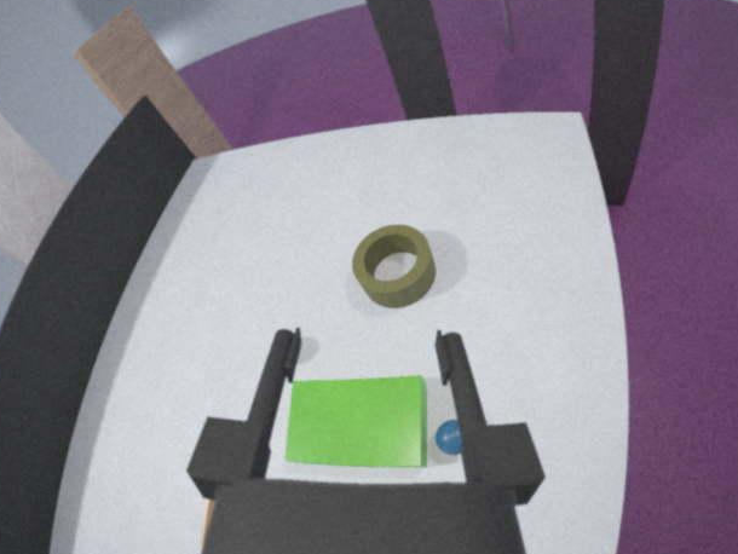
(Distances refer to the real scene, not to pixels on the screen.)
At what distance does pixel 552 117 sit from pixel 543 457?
23.27 inches

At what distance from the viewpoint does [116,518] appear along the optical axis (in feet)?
1.55

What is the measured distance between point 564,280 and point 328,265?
35.9cm

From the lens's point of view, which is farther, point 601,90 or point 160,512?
point 601,90

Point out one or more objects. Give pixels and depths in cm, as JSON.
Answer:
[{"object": "box", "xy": [358, 422], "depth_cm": 41.9}, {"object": "ball", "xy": [449, 438], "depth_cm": 37.5}]

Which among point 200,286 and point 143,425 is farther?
point 200,286

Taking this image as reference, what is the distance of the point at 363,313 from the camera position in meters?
0.54

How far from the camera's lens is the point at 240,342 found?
581 millimetres

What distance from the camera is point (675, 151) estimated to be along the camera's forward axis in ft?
4.78

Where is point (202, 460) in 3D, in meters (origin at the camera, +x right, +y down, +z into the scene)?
(-0.050, 0.055, 0.096)

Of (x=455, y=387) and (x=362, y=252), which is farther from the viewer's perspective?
(x=362, y=252)

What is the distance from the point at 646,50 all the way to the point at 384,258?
3.659ft

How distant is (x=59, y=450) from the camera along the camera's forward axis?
0.56 m

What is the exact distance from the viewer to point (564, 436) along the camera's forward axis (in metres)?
0.37

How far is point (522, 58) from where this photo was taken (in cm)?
220.7

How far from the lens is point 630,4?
2.302 feet

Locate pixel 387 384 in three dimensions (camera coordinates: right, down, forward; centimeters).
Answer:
(2.2, 12.6, 43.3)

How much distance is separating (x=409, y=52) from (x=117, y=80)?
4.605 ft
